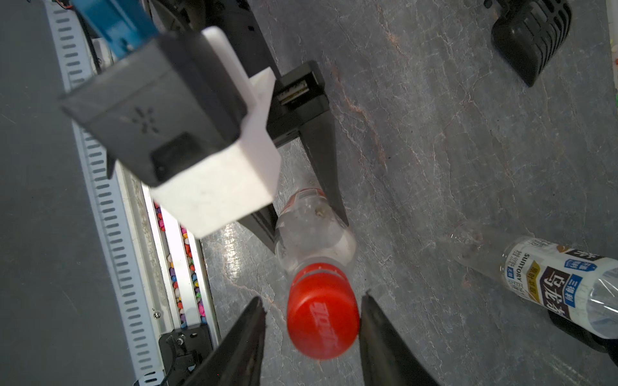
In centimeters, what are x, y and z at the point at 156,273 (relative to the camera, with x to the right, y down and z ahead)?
(-23.0, 12.0, 32.2)

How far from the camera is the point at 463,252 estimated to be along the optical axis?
1.107ft

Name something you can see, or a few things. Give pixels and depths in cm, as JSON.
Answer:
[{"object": "red cap", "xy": [323, 310], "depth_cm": 8.2}]

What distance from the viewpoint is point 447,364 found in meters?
0.36

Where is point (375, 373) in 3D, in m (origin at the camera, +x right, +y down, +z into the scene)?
(0.018, 0.049, 0.060)

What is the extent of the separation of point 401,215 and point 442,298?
0.15 metres

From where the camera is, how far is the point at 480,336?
14.17 inches

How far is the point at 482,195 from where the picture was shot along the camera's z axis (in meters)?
0.35

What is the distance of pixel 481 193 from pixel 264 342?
0.40 meters

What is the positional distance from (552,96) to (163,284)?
2.203ft

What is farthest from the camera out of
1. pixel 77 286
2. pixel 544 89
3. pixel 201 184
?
pixel 544 89

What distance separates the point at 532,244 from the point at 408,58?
0.907ft

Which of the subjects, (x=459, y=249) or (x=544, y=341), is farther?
(x=544, y=341)

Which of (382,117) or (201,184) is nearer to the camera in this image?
(201,184)

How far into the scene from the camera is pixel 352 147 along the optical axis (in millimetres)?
332

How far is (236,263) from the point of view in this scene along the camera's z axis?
32.9cm

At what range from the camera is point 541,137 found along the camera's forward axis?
0.35m

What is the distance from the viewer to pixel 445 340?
1.168ft
